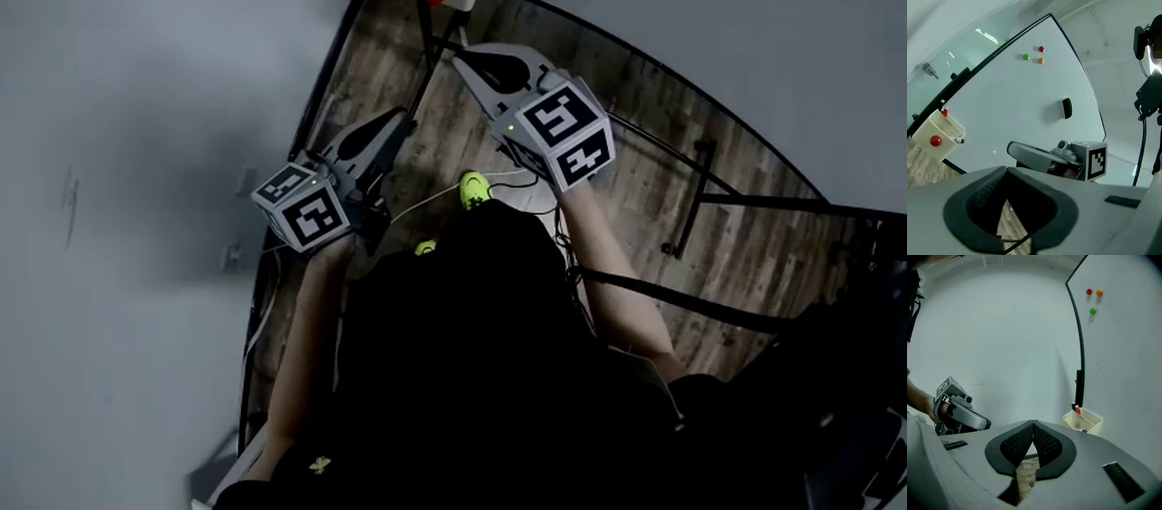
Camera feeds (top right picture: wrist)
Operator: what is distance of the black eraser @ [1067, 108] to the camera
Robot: 22.9 inches
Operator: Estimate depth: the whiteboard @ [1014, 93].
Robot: 16.9 inches
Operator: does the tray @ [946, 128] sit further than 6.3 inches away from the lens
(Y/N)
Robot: Y
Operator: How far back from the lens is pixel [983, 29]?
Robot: 32.8 inches
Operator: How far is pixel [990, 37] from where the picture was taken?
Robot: 38.8 inches
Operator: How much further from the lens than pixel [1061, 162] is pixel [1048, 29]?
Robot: 10.4 inches
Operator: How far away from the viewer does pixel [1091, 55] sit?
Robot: 85.9 inches
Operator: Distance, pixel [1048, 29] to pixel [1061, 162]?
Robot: 24.3 inches
